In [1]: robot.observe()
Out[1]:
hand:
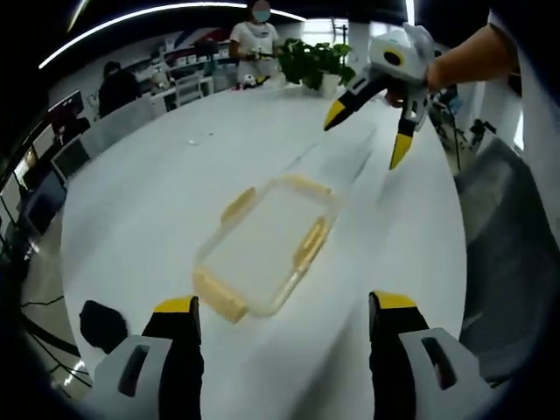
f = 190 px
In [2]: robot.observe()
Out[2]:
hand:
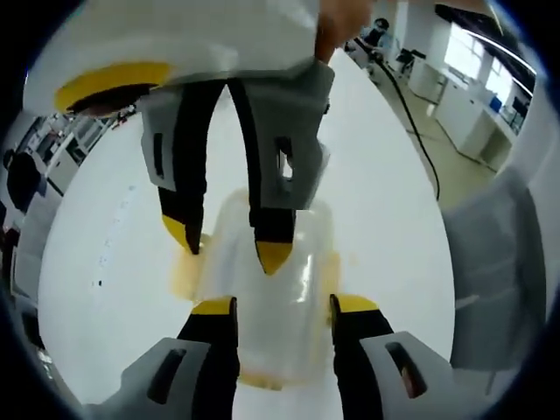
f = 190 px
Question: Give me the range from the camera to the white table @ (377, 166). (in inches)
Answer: approx. 11.5 inches

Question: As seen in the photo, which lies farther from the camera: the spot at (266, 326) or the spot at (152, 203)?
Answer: the spot at (152, 203)

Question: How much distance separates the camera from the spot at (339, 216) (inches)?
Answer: approx. 9.7 inches

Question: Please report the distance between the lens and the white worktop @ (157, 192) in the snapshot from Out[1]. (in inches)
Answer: approx. 10.7 inches

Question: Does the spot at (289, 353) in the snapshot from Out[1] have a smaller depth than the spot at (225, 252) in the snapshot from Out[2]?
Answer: yes

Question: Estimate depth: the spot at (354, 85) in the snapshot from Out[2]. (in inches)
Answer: approx. 19.5 inches

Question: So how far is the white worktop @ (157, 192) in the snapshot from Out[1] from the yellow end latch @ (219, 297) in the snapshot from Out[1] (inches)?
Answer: approx. 9.1 inches

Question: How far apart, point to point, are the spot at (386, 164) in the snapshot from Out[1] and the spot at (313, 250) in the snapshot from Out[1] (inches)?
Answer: approx. 10.1 inches

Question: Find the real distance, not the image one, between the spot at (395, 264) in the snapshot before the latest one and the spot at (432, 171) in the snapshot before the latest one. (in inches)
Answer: approx. 11.3 inches

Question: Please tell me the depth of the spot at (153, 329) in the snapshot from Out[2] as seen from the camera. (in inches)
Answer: approx. 6.5 inches

